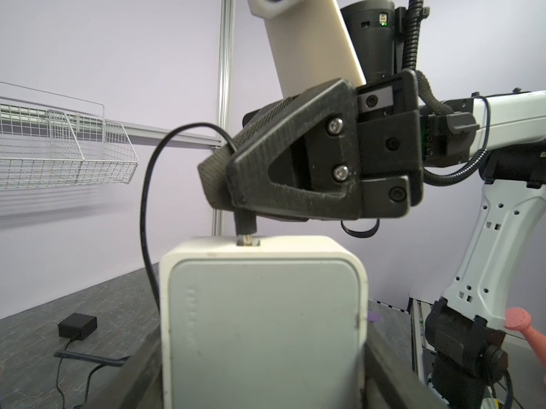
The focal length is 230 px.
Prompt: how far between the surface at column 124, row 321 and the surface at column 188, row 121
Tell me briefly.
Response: 58.9 cm

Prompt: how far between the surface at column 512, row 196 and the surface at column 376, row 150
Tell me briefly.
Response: 34.9 cm

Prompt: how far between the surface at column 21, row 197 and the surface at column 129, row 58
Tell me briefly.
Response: 39.8 cm

